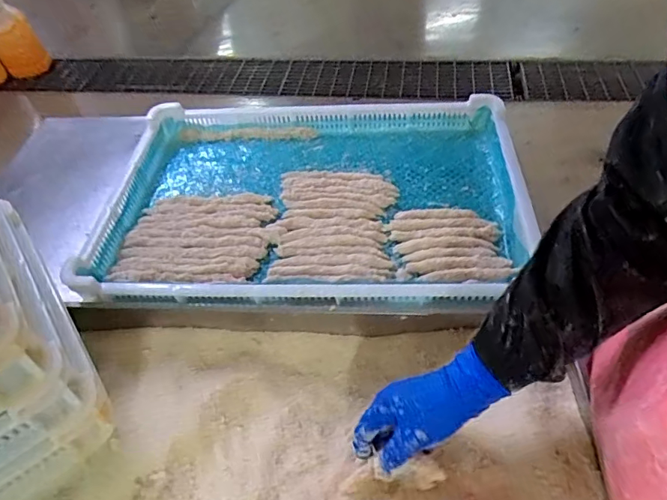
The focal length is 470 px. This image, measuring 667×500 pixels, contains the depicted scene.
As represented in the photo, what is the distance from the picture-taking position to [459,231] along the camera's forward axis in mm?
621

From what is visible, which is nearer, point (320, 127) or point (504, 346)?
point (504, 346)

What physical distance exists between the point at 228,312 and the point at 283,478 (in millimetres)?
201

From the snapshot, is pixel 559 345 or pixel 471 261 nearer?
pixel 559 345

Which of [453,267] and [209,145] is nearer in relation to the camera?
[453,267]

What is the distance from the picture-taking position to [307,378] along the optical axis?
22.40 inches

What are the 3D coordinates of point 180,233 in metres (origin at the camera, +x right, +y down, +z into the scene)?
(-0.220, -0.024, 0.668)

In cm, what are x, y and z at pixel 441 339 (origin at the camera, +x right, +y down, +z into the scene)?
(12.8, 10.7, 55.5)

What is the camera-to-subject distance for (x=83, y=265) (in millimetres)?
604

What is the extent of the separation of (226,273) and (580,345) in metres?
0.413

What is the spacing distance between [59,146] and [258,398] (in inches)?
31.48

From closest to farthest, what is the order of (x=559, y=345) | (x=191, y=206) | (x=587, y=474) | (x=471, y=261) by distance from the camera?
(x=559, y=345)
(x=587, y=474)
(x=471, y=261)
(x=191, y=206)

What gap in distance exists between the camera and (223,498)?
47.3 centimetres

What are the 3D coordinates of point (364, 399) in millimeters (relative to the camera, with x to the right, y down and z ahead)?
(37, 179, 556)

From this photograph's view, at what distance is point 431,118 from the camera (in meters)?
0.792

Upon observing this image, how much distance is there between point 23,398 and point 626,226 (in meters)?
0.492

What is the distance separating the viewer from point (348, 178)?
0.711 metres

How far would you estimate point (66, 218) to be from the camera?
84.6cm

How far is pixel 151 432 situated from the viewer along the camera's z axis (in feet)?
1.720

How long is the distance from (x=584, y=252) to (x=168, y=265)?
0.498m

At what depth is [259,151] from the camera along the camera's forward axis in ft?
2.601

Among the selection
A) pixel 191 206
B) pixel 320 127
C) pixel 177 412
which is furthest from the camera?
pixel 320 127

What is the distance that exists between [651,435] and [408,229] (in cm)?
40.6
